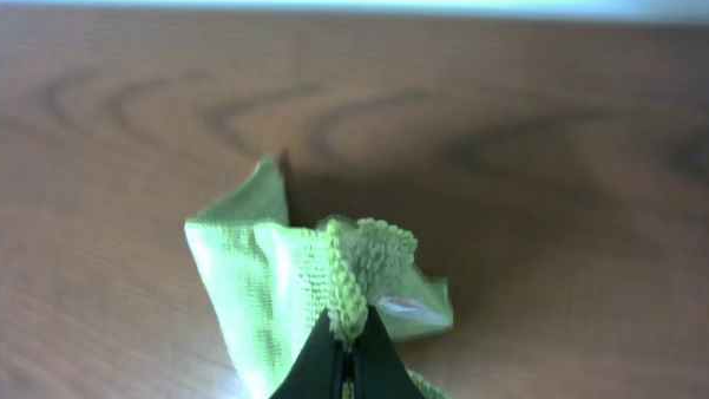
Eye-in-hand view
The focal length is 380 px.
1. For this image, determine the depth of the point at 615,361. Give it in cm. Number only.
22.7
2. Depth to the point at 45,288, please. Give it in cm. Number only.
32.5
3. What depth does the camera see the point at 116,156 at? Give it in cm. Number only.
33.3
